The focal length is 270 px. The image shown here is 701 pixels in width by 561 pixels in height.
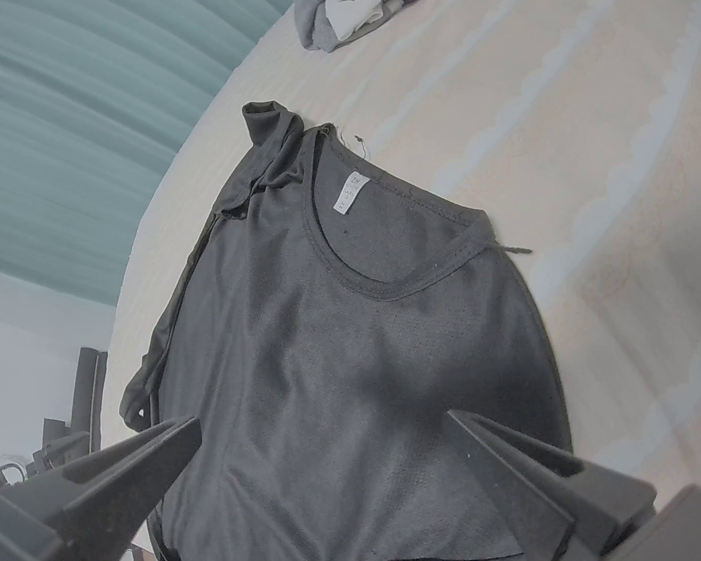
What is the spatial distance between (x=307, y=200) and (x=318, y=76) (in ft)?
0.70

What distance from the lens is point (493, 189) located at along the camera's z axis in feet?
0.42

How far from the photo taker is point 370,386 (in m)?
0.13

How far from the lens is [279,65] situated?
440mm

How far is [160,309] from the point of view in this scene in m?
0.40

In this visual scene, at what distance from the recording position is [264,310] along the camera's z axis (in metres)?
0.19

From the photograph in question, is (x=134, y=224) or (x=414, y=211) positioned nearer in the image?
(x=414, y=211)

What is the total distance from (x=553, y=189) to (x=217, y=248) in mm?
322

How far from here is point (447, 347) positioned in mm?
116

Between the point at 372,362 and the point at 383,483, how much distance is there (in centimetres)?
6.0

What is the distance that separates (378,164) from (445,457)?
0.587ft

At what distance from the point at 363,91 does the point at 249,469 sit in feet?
1.09

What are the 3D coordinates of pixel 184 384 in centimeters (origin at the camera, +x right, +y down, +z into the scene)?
(-19.2, 12.3, 26.2)

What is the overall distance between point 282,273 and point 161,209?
32.85 inches

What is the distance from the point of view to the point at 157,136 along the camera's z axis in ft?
3.81

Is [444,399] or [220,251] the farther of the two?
[220,251]

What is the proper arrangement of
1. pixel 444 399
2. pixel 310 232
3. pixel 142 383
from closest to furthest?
1. pixel 444 399
2. pixel 310 232
3. pixel 142 383

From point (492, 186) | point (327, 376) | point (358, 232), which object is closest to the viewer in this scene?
point (492, 186)

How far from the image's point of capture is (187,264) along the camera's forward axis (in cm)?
34.7

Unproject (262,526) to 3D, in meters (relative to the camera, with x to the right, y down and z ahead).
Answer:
(-0.055, 0.169, 0.135)

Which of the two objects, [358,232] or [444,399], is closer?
[444,399]

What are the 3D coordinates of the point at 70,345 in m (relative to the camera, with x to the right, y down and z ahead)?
(-2.278, 0.536, 1.434)

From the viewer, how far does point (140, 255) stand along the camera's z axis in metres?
0.78
